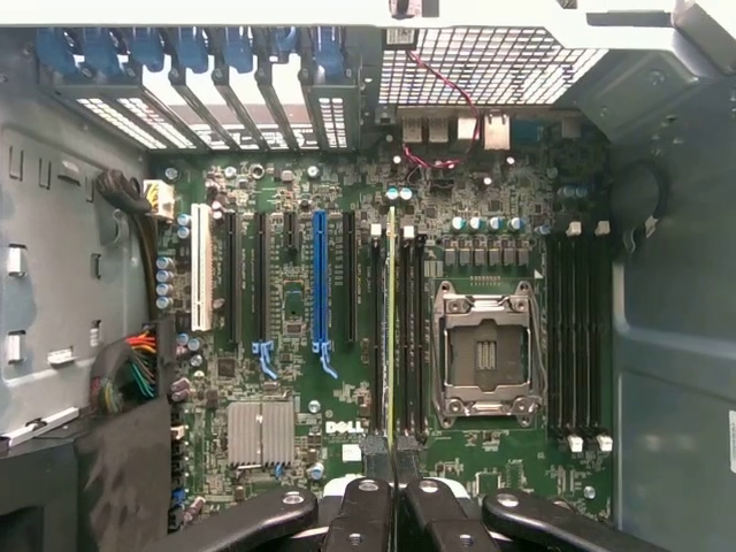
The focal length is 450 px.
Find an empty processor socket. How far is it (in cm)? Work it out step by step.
Position in the image: (484, 357)
Edge pixels: (485, 296), (487, 416)
Size in pixels = sqrt((487 - 485)^2 + (416 - 296)^2) = 120 px
Physical size: about 8.3 cm
Distance from the camera = focal length * physical size / size in pixels = 450 * 8.3 / 120 = 31.1 cm
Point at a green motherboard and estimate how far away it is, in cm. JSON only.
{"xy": [289, 461], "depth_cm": 31.2}
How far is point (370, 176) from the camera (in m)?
0.32
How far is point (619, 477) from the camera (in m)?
0.32
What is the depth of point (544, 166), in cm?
32.4
